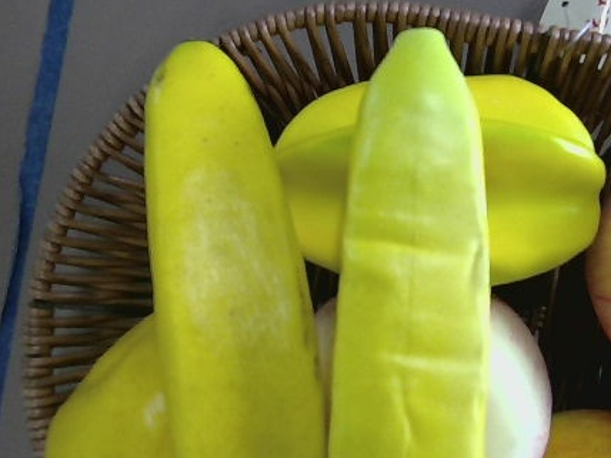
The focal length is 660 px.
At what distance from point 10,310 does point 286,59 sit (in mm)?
155

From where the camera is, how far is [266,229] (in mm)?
163

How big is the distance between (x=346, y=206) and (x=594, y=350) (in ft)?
0.456

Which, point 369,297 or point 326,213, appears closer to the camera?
point 369,297

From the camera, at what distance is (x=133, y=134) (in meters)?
0.223

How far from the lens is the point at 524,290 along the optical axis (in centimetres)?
23.3

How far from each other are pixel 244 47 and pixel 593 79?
4.43 inches

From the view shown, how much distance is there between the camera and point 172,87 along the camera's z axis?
0.181m

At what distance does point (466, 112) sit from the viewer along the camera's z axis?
0.446 feet

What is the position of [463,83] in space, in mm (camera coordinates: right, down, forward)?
(34, -32, 140)

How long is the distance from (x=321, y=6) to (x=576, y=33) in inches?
3.11

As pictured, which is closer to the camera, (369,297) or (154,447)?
(369,297)

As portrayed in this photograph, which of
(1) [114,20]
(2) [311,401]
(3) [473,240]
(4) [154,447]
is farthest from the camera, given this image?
(1) [114,20]

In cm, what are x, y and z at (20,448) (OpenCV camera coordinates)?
(-11.4, 8.8, 28.2)

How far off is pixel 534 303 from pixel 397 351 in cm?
11.8

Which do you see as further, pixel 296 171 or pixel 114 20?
pixel 114 20

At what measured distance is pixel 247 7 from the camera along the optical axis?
0.257 meters

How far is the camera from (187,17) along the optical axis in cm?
26.1

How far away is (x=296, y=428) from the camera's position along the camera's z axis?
152 millimetres

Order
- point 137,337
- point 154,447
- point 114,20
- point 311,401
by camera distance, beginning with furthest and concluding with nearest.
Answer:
point 114,20 > point 137,337 > point 154,447 > point 311,401

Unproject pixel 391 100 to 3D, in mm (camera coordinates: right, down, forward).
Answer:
(18, -27, 138)

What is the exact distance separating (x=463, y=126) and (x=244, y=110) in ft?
0.219

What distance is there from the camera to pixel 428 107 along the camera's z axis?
13.4 cm
